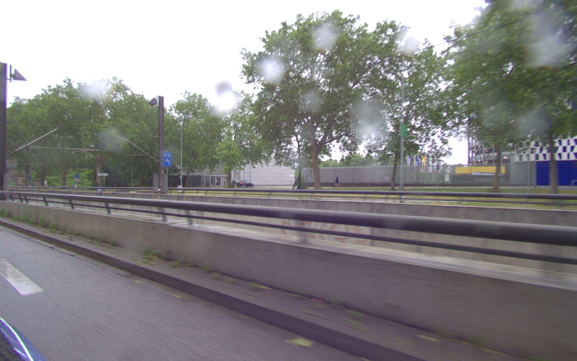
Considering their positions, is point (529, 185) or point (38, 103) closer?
point (529, 185)

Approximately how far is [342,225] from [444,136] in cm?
3253

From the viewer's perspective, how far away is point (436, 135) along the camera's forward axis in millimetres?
40069

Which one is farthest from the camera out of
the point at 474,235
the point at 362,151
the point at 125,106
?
the point at 125,106

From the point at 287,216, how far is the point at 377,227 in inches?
160

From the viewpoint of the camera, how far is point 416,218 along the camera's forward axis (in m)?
10.8

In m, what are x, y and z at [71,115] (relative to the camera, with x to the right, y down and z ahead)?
(-40.00, -11.69, 61.21)

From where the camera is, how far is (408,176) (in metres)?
50.4

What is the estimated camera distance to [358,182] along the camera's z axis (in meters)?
55.8

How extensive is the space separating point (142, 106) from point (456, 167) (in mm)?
53771

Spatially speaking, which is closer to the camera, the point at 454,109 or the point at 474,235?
the point at 474,235

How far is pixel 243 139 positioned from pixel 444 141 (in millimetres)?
30454

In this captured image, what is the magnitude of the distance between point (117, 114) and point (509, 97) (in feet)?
195

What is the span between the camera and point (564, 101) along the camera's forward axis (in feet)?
68.8

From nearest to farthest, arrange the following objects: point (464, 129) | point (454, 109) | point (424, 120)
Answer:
point (464, 129) < point (454, 109) < point (424, 120)

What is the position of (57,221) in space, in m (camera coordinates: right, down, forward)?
(-6.59, 1.14, 9.53)

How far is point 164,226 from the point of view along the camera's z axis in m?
20.5

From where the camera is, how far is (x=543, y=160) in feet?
131

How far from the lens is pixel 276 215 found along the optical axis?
14644 millimetres

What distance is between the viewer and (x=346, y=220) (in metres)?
12.4

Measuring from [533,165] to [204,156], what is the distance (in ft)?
156

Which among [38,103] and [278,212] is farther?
[38,103]

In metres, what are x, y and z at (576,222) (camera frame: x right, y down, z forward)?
(7.15, 1.01, 8.33)
